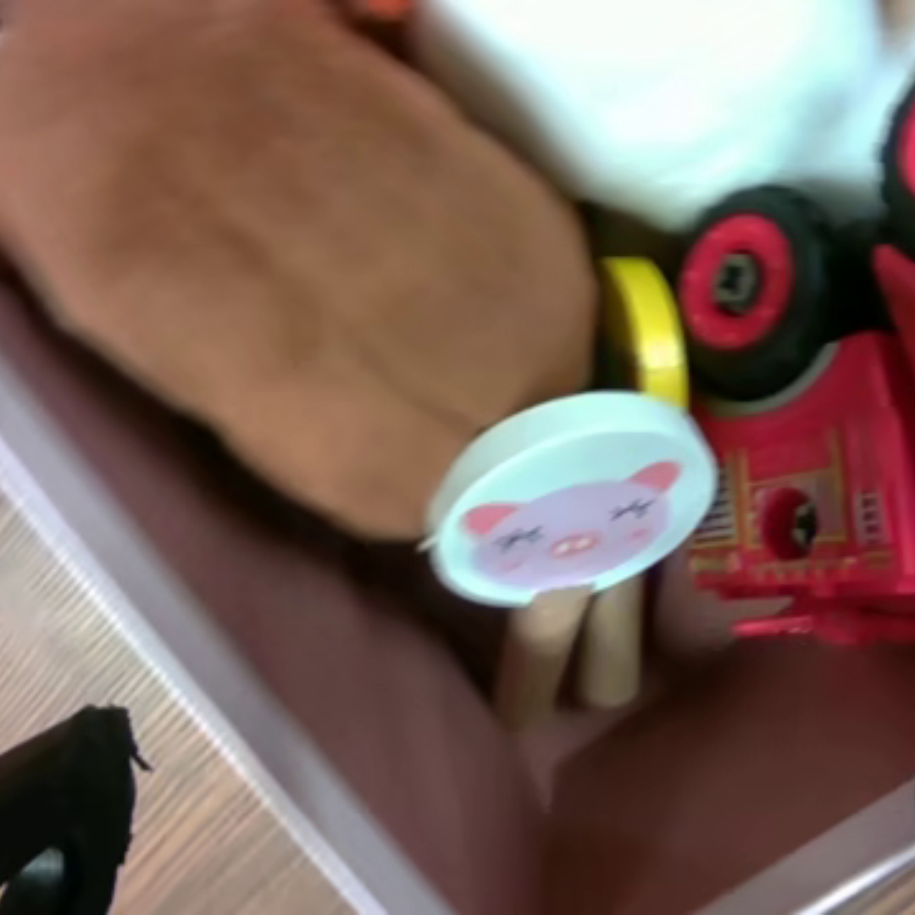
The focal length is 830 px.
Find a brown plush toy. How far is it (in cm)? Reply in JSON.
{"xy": [263, 219], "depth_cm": 10.4}
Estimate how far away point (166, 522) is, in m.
0.126
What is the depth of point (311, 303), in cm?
10.8
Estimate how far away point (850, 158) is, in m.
0.134
